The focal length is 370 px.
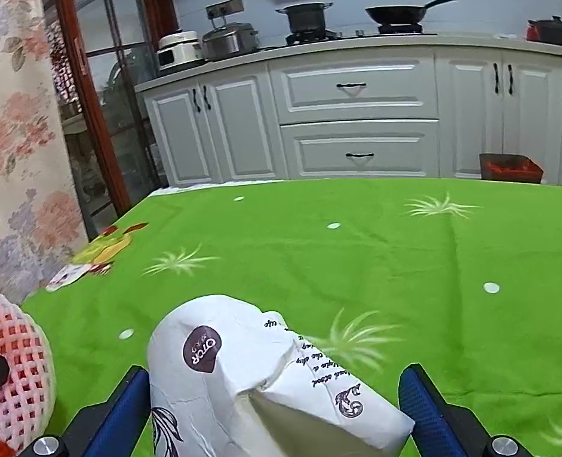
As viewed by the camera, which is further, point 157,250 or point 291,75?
point 291,75

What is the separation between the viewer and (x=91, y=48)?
5.739ft

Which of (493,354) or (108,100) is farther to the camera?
(108,100)

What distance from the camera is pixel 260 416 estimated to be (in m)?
0.084

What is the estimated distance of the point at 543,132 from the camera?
126.2 cm

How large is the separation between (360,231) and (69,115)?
1987 millimetres

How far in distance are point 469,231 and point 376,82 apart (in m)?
1.357

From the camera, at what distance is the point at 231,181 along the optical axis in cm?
197.8

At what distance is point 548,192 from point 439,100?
123.9cm

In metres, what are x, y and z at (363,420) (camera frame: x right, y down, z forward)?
(0.022, 0.050, 0.085)

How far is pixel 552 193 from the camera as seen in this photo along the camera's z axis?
33.3cm

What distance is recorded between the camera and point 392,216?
0.340m

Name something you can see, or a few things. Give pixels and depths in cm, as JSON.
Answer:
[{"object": "crumpled white paper bag", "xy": [263, 408], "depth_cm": 8.4}]

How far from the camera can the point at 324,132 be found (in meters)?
1.665

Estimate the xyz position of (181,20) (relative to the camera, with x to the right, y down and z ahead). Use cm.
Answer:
(-65.7, -143.4, 215.0)

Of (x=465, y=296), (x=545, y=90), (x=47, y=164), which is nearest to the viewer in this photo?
(x=465, y=296)

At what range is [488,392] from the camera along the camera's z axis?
15.4 cm

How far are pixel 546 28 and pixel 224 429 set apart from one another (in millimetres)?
1905
